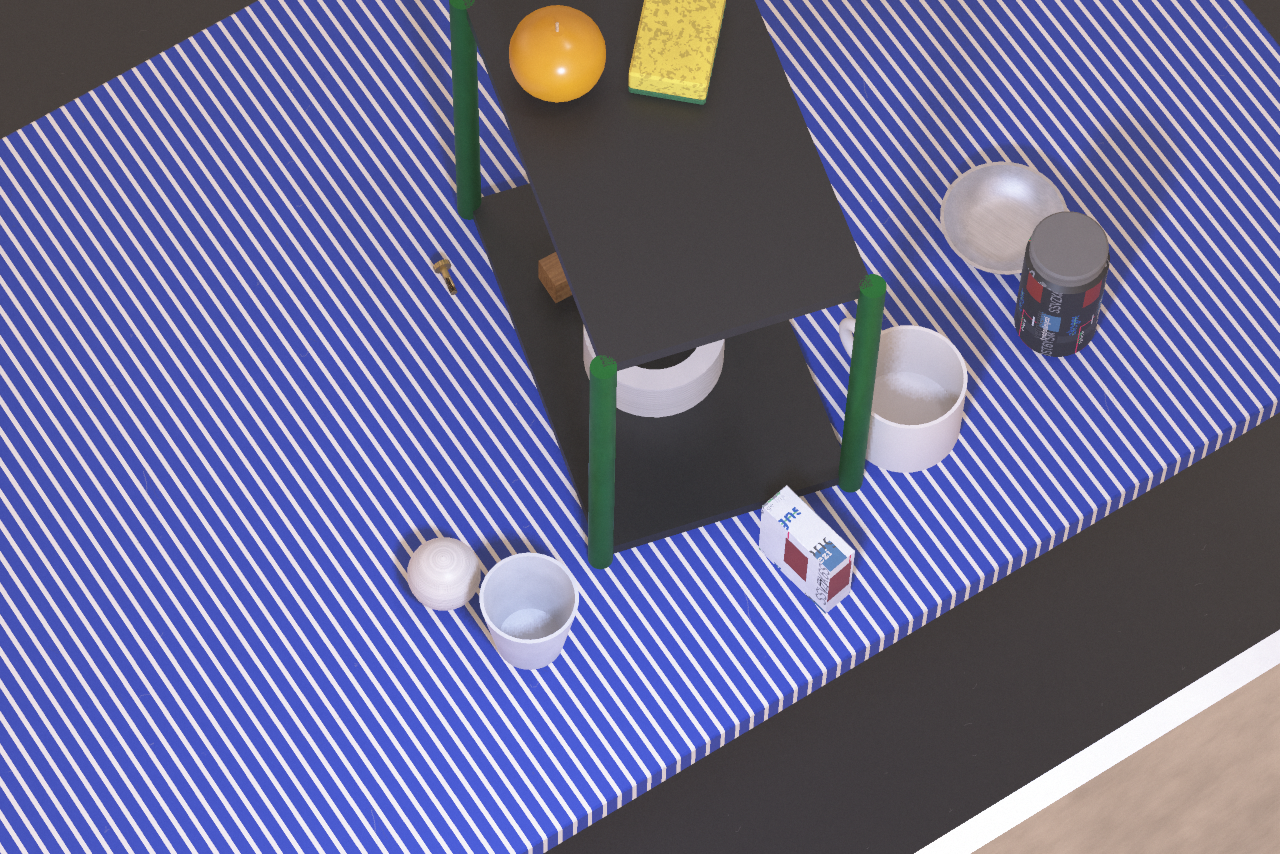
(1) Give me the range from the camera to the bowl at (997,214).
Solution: 406 cm
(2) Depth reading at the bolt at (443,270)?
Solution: 402 cm
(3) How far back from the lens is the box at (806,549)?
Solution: 384 cm
